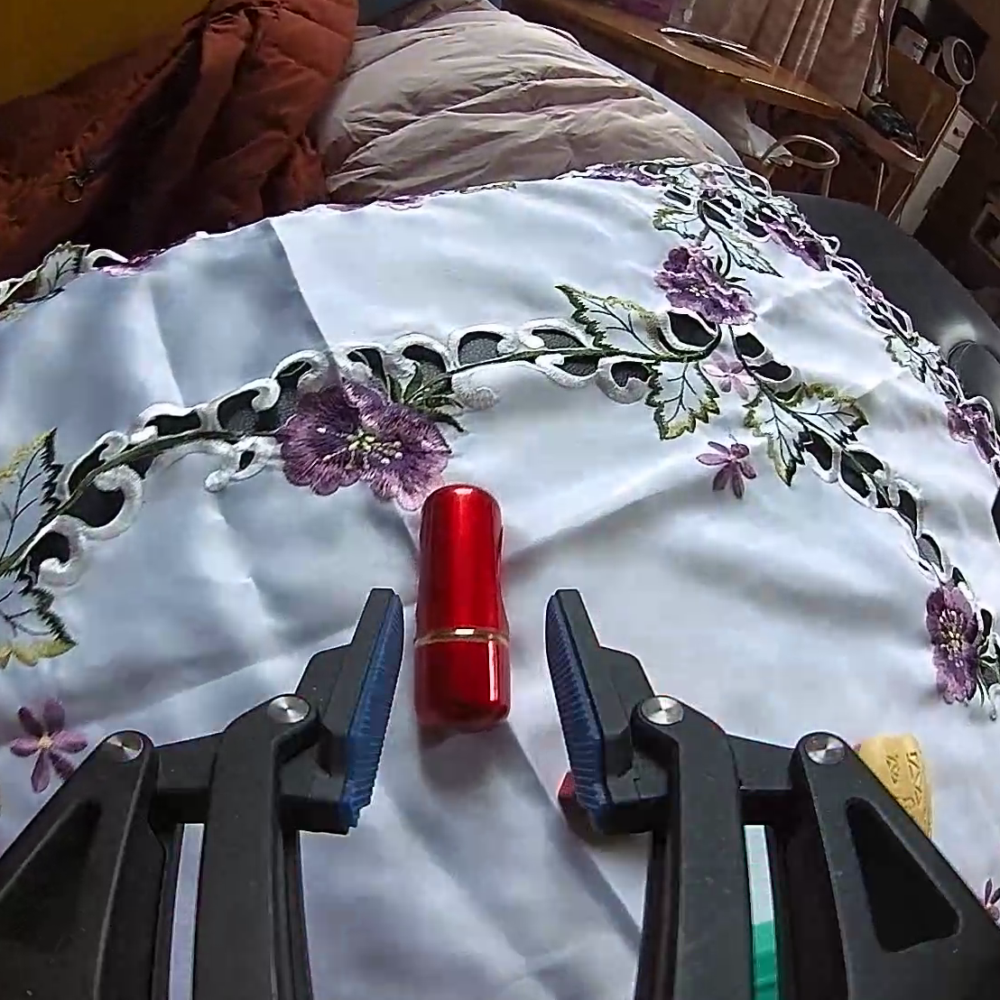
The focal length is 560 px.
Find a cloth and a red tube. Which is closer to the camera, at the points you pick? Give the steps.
Cloth: at (666, 549), depth ~ 19.1 cm
Red tube: at (460, 607), depth ~ 14.6 cm
Compare the depths: 14.6 < 19.1
Closer to the camera: red tube
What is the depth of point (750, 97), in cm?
67.7
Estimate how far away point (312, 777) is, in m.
0.068
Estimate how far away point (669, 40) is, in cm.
70.1
